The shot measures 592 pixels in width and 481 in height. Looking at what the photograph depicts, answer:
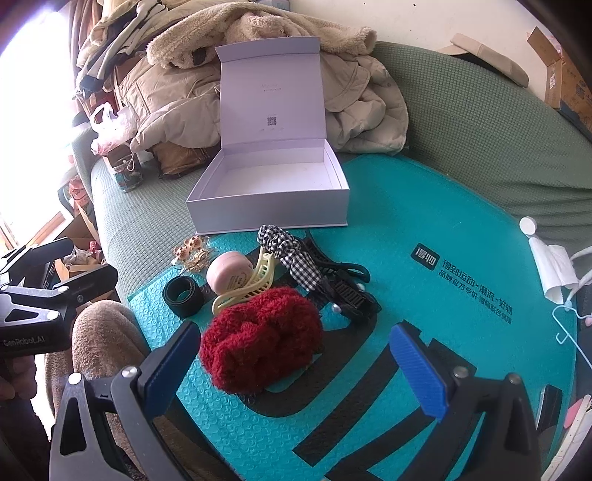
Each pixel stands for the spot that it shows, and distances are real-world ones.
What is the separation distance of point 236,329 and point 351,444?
0.477 ft

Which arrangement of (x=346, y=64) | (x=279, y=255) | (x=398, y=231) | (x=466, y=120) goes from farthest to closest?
(x=346, y=64), (x=466, y=120), (x=398, y=231), (x=279, y=255)

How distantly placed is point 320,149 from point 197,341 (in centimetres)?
45.2

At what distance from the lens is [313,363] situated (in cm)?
20.0

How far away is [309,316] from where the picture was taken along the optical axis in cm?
18.5

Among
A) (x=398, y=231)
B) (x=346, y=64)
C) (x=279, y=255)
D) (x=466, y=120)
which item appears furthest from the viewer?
(x=346, y=64)

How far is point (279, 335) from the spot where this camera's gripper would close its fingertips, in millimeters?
55

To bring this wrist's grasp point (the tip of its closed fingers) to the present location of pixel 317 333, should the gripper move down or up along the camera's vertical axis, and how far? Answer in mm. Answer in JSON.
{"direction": "down", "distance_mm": 29}

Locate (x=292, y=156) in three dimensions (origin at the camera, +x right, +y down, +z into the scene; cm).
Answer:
(-0.4, -21.6, 46.1)

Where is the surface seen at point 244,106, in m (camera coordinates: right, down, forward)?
(-0.107, -0.325, 0.406)

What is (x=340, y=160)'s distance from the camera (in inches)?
18.70

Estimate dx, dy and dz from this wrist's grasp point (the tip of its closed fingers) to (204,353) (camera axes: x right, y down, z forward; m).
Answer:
(-0.070, 0.039, 0.027)

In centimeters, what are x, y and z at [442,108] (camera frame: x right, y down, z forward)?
(37.6, -37.2, 39.0)

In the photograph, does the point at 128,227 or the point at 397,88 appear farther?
the point at 397,88

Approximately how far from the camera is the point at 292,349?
0.581ft

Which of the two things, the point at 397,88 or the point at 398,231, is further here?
the point at 397,88

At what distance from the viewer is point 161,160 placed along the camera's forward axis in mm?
493

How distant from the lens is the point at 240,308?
181mm

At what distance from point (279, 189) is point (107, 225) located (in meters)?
0.404

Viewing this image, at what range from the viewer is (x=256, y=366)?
15.9cm

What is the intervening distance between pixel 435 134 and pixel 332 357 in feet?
1.952

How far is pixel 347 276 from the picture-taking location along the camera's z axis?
0.778ft

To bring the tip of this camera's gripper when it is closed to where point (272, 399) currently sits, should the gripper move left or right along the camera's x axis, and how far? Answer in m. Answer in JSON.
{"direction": "left", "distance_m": 0.021}

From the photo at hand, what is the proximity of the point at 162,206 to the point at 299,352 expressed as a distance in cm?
39.3

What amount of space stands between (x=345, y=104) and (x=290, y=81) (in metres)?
0.147

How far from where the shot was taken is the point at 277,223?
0.316m

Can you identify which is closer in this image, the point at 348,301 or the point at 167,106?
the point at 348,301
